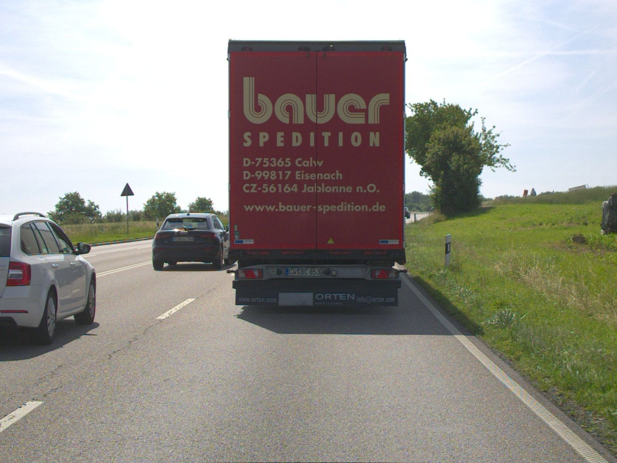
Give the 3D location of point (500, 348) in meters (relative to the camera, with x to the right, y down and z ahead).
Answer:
(2.12, 1.29, 14.63)

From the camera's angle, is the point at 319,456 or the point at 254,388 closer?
the point at 319,456

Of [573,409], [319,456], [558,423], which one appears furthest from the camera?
[573,409]

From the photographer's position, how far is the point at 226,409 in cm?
1018

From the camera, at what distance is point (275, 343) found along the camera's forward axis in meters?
15.0

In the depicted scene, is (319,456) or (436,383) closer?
(319,456)

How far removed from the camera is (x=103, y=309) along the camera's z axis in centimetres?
1968

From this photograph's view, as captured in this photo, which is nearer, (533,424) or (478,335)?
(533,424)

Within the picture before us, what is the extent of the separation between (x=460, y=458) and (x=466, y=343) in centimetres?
707

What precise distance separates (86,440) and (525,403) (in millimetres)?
3615

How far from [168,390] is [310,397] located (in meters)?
1.29

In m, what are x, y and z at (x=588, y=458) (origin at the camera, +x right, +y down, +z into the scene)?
(1.73, 1.39, 8.15)

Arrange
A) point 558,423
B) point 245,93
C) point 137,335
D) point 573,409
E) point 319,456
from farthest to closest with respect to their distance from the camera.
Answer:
1. point 245,93
2. point 137,335
3. point 573,409
4. point 558,423
5. point 319,456

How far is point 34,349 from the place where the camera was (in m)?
13.5

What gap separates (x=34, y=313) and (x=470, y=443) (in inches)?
245

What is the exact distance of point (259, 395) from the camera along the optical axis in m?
10.8

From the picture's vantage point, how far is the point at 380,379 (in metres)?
11.9

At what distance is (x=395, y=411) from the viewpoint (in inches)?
393

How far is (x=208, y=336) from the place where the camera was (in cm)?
1578

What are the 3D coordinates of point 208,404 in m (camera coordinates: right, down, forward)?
(-0.78, 1.34, 10.29)

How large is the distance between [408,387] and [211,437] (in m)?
2.96

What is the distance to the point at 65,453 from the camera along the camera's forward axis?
323 inches

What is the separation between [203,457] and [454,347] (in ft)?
22.8
